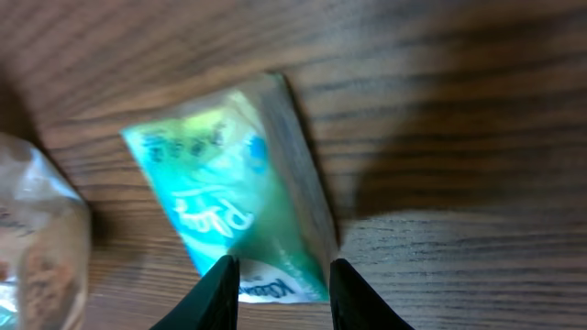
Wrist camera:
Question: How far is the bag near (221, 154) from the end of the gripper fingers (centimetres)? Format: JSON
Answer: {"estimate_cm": 4.4}

